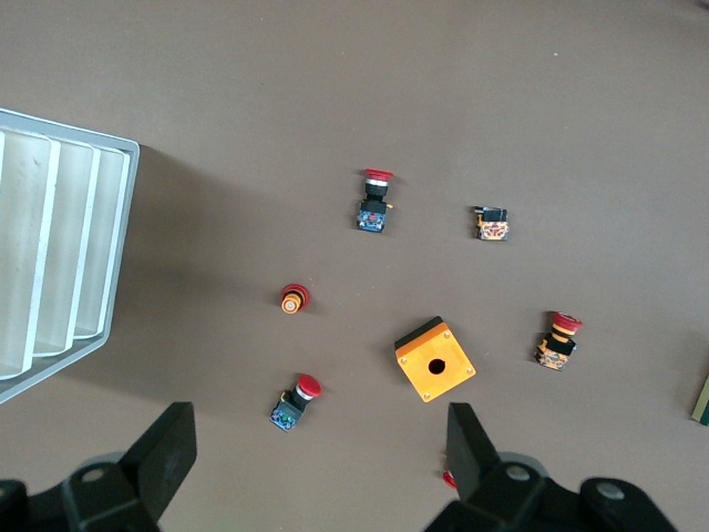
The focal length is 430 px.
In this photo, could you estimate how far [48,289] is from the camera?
1.589 ft

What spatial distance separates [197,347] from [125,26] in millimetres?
431

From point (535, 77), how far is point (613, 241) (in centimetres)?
24.4

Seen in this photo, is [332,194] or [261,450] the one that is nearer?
[332,194]

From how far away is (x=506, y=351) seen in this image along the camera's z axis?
2.009ft

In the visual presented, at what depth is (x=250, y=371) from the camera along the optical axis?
2.035 ft

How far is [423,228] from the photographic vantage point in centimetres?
58.2

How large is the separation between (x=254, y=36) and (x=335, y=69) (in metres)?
0.11

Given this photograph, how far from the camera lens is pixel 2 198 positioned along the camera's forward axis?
1.327ft

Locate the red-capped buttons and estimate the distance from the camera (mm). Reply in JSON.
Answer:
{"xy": [374, 200], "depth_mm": 552}

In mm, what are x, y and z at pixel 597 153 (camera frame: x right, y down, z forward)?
(317, -155, 563)

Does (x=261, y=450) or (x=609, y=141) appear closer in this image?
(x=609, y=141)

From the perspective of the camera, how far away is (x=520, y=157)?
0.56 metres

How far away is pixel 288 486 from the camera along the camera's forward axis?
2.145 feet

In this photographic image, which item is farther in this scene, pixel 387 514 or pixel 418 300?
pixel 387 514

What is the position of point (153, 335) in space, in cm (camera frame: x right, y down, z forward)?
(-29.2, 9.2, 61.1)

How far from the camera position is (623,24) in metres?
0.54

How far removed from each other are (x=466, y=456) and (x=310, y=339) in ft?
1.64
